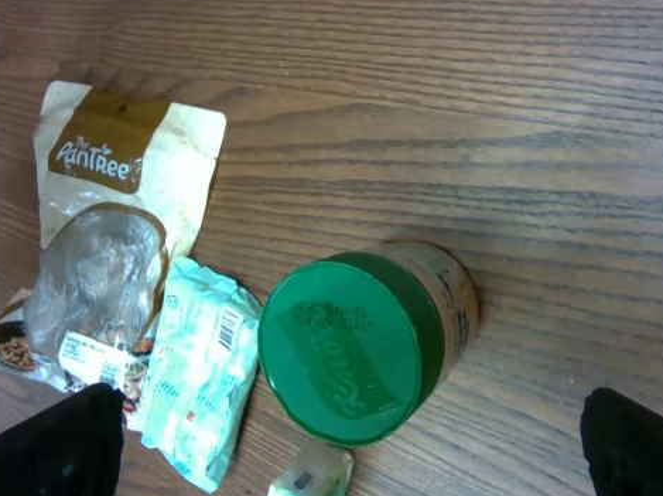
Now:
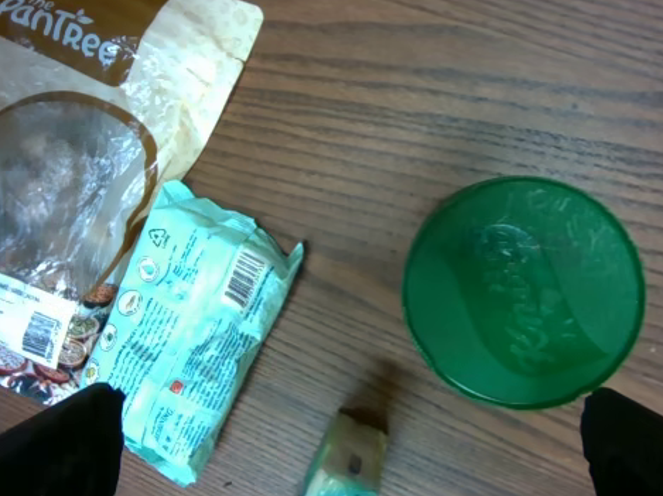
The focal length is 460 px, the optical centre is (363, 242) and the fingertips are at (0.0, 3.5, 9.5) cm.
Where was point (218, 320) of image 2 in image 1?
[215, 363]
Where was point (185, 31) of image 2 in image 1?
[172, 144]
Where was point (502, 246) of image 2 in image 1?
[318, 316]
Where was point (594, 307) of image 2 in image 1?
[387, 363]
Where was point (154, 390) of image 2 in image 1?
[177, 419]
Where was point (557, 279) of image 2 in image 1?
[358, 341]
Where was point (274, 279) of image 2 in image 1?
[246, 329]
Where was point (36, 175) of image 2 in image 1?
[95, 263]
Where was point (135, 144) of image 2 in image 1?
[152, 233]
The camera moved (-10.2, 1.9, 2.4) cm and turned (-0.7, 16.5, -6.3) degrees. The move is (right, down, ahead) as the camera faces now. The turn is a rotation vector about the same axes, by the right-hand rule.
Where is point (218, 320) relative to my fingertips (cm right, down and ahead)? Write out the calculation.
Match in image 1: (215, 363)
Lens distortion: small
With the camera's turn undone = (215, 363) rotated by (0.7, -16.5, 6.3) degrees = (35, 348)
Disparity in x = 35 − 218 = -183 px
Pixels from centre = 35 − 363 = -328 px
Depth = (focal length × move right − pixels from centre × move ahead) ÷ disparity = (460 × (-10.2) − (-328) × 2.4) ÷ (-183) = (-4692 − (-787.2)) ÷ (-183) = -3904.8 ÷ (-183) = 21.3 cm
Right of the camera = (x − centre x) × depth ÷ focal length = (218 − 363) × 21.3 ÷ 460 = -6.7 cm
Down from the camera = (y − centre y) × depth ÷ focal length = (320 − 242) × 21.3 ÷ 460 = 3.6 cm
From the fingertips = (right, down, depth) − fingertips = (-6.7, 3.6, 21.3) − (0.0, 3.5, 9.5) = (-6.7, 0.1, 11.8) cm
Between the fingers? no
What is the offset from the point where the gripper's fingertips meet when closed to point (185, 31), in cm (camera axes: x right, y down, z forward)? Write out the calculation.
Match in image 1: (172, 144)
Lens distortion: small
With the camera's turn undone = (172, 144) rotated by (0.7, -16.5, 6.3) degrees = (5, 87)
Disparity in x = 5 − 185 = -180 px
Pixels from centre = 5 − 363 = -358 px
Depth = (focal length × move right − pixels from centre × move ahead) ÷ disparity = (460 × (-10.2) − (-358) × 2.4) ÷ (-180) = (-4692 − (-859.2)) ÷ (-180) = -3832.8 ÷ (-180) = 21.3 cm
Right of the camera = (x − centre x) × depth ÷ focal length = (185 − 363) × 21.3 ÷ 460 = -8.2 cm
Down from the camera = (y − centre y) × depth ÷ focal length = (31 − 242) × 21.3 ÷ 460 = -9.8 cm
From the fingertips = (right, down, depth) − fingertips = (-8.2, -9.8, 21.3) − (0.0, 3.5, 9.5) = (-8.2, -13.3, 11.8) cm
Between the fingers? no
